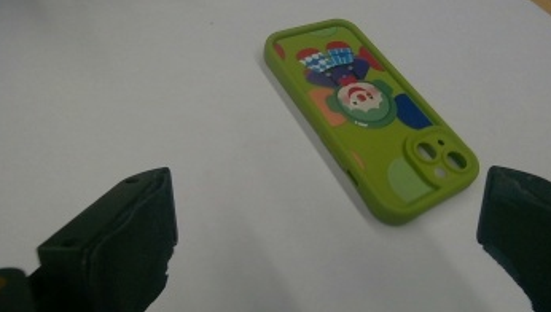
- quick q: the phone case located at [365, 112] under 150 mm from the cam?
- no
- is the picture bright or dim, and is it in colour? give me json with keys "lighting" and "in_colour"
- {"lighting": "dim", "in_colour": true}
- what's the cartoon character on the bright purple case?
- the case is green, not purple
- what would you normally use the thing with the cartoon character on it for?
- protecting a phone
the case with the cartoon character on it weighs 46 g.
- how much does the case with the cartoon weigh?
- 46 g
